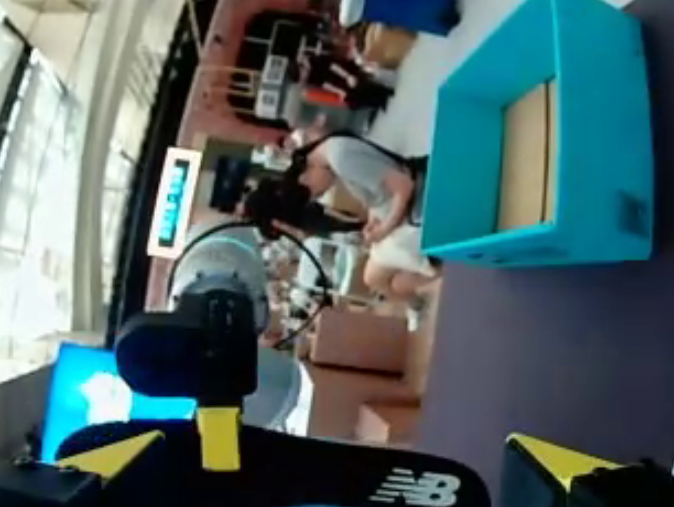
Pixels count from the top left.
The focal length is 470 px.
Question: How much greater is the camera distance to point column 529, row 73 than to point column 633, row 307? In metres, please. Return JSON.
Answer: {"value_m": 0.20}

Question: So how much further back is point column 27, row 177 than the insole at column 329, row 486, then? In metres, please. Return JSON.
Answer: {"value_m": 5.01}

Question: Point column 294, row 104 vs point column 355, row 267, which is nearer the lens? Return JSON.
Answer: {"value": "point column 355, row 267"}

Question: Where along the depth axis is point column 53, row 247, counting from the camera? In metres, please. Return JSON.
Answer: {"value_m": 5.70}

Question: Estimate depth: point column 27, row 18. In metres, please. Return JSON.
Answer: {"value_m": 4.68}

